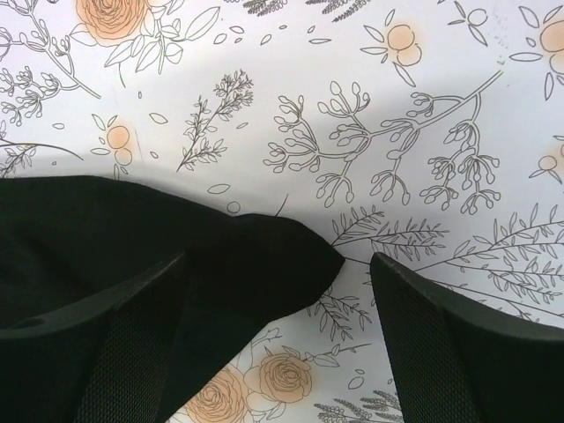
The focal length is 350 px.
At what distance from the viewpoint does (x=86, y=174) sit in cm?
17.7

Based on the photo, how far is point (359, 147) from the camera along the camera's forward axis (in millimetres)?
149

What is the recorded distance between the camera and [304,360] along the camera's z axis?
165 mm

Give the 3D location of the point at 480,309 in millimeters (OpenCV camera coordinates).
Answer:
(50, 24, 86)

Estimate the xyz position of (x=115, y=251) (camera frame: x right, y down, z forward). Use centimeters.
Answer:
(-8.2, 1.8, 16.9)

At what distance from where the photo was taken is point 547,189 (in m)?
0.136

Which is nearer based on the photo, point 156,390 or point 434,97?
point 156,390

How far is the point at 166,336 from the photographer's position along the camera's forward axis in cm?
12.2

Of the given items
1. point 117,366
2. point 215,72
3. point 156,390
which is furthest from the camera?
point 215,72

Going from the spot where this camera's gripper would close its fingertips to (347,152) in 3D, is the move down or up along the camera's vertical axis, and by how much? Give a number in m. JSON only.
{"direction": "up", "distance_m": 0.047}

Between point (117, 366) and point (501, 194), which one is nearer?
point (117, 366)

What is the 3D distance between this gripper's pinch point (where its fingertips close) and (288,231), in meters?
0.014

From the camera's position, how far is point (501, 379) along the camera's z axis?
0.061 meters

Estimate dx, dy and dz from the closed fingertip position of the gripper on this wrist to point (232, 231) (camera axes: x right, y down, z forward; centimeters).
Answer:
(-2.2, -1.2, 0.9)

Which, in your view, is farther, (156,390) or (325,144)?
(325,144)

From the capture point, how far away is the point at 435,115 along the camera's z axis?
141 millimetres

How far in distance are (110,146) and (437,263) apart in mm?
165

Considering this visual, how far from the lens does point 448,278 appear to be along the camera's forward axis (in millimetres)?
148

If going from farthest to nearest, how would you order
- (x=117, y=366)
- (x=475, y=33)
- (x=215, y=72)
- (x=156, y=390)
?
(x=215, y=72) → (x=475, y=33) → (x=156, y=390) → (x=117, y=366)

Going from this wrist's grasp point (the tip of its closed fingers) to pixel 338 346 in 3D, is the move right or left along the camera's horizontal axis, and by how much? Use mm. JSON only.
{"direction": "right", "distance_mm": 28}

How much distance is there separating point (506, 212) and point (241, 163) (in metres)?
0.114

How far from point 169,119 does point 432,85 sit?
11.8 centimetres

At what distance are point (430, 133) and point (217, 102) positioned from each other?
0.310ft

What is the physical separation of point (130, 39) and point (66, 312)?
0.136 metres

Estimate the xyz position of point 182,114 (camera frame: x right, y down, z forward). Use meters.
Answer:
(-0.047, -0.048, 0.163)

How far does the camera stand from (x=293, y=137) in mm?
154

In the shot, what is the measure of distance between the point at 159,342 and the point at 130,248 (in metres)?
0.067
